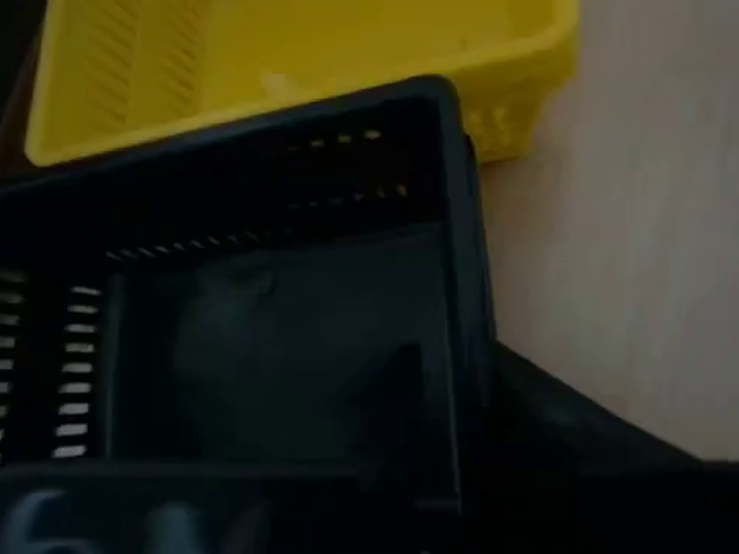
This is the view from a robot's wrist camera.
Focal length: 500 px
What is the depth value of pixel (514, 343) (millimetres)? 159 mm
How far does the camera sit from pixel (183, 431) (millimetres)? 167 mm
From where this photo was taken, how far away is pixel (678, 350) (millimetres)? 141 mm
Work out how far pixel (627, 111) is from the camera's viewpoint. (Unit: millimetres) 164 mm
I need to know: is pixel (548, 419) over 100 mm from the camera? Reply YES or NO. NO
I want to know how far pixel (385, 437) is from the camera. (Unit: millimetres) 64 mm
